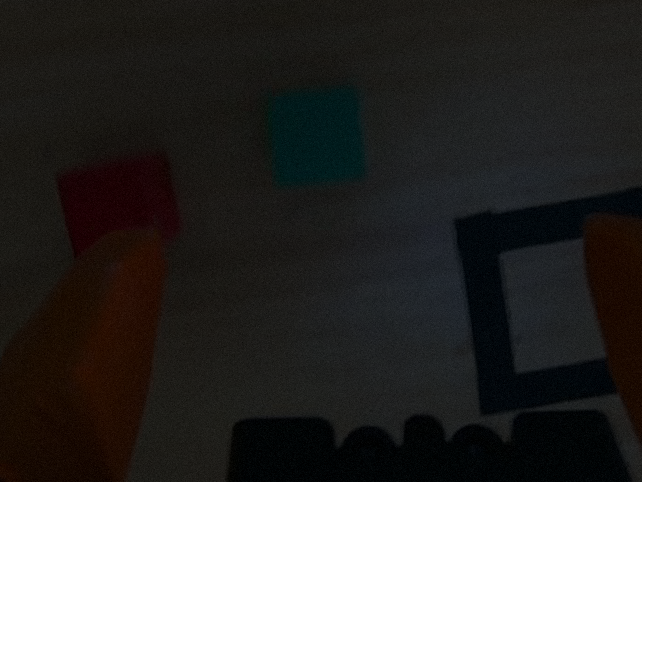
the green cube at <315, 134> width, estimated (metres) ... 0.041
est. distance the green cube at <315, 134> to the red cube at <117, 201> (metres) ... 0.089
